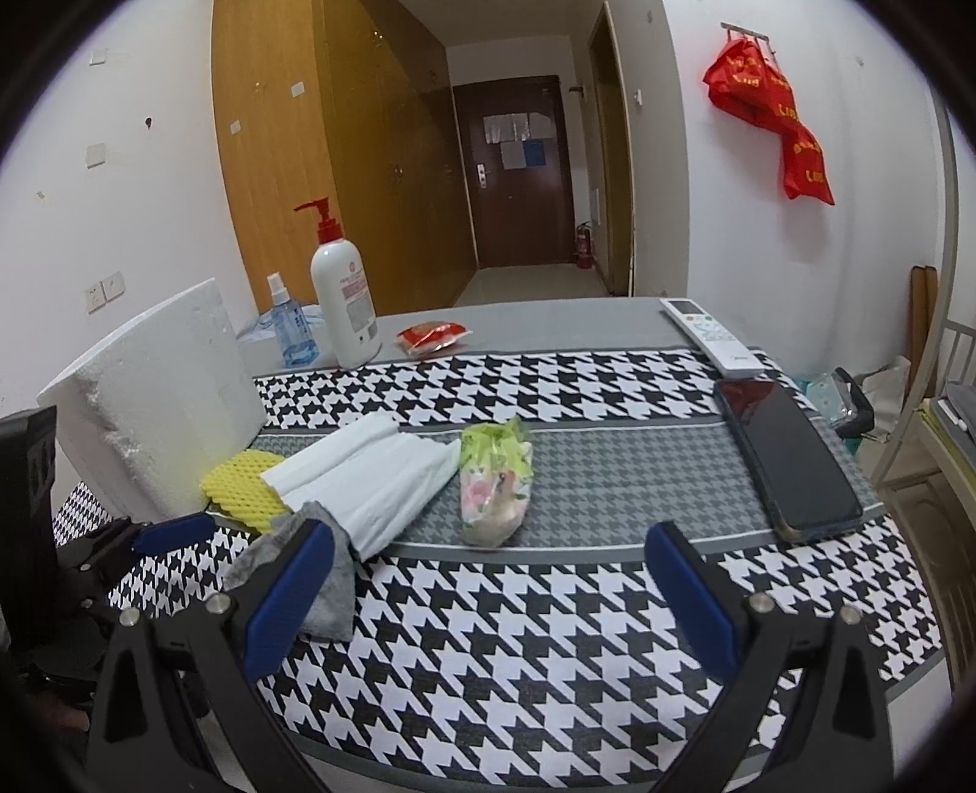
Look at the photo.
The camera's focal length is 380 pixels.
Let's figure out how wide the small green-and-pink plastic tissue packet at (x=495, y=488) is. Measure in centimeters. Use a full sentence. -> The breadth of the small green-and-pink plastic tissue packet at (x=495, y=488) is about 3.9 cm.
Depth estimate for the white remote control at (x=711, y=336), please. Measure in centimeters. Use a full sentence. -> Along the camera's viewing axis, the white remote control at (x=711, y=336) is 32.7 cm out.
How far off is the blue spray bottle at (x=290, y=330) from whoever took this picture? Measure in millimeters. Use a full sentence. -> Looking through the camera, the blue spray bottle at (x=290, y=330) is about 429 mm away.
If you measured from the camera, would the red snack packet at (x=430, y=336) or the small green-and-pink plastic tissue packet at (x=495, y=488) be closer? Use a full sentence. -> In the depth comparison of the red snack packet at (x=430, y=336) and the small green-and-pink plastic tissue packet at (x=495, y=488), the closer one is the small green-and-pink plastic tissue packet.
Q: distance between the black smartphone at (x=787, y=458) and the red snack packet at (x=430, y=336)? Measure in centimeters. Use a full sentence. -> As the crow flies, the black smartphone at (x=787, y=458) to the red snack packet at (x=430, y=336) is 35.3 cm.
